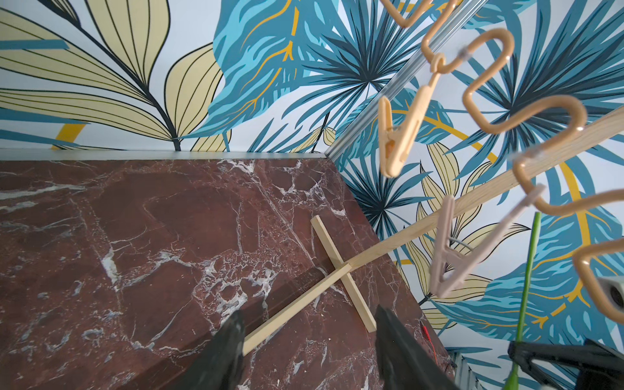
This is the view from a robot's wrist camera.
Question: I'd like the distance from the camera to the surface at (233, 28).
A. 25.3 inches B. 17.9 inches C. 35.9 inches D. 12.7 inches
Answer: D

Question: what depth is the surface at (473, 310) at
A. 24.7 inches B. 51.5 inches
Answer: A

Question: Which one is more distant from the lens: the surface at (188, 273) or the surface at (455, 23)?
A. the surface at (188, 273) B. the surface at (455, 23)
Answer: B

Question: Estimate the camera's range to the surface at (477, 220).
A. 41.9 inches B. 23.3 inches C. 13.0 inches
Answer: B

Question: the depth at the surface at (120, 345)?
A. 9.8 inches B. 18.7 inches
Answer: A

Question: The surface at (455, 23) to the surface at (233, 28), how far?
A. 47.3 inches B. 22.6 inches
Answer: B

Question: Please report the distance between the lens and the surface at (282, 258).
A. 17.6 inches B. 10.8 inches C. 28.7 inches
Answer: A

